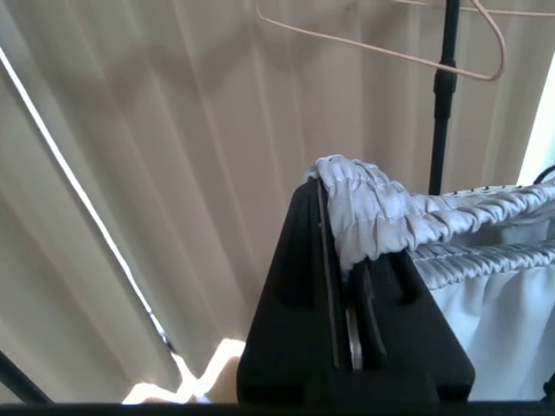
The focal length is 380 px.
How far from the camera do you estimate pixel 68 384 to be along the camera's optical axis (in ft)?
2.917

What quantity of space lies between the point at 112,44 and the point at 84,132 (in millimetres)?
151

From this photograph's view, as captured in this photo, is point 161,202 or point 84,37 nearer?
point 84,37

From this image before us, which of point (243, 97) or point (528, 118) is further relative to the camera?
point (528, 118)

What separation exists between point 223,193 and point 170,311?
0.330 metres

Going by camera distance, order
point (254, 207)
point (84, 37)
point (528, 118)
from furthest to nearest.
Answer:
point (528, 118) → point (254, 207) → point (84, 37)

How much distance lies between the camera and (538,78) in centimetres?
112.4

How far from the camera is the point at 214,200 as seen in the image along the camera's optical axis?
834 millimetres

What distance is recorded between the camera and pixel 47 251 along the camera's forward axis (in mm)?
739

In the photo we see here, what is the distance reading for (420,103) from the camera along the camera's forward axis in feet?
3.128

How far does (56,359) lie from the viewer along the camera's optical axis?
2.751ft

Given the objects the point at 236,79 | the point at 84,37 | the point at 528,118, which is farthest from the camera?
the point at 528,118

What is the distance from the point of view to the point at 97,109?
637 millimetres

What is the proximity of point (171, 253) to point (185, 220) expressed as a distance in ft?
0.292

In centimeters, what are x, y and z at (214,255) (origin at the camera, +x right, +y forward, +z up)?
(-15.1, 90.6, -11.4)

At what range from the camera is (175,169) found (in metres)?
0.757

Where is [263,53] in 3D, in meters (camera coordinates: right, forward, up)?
(-0.028, 0.713, 0.291)

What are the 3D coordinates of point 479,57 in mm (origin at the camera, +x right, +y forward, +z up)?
(533, 962, 401)

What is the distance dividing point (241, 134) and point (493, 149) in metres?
0.887

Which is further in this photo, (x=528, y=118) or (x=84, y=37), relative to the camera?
(x=528, y=118)

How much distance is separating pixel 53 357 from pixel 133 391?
0.270m

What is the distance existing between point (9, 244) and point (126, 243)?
0.627 feet

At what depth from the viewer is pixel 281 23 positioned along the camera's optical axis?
2.280 ft
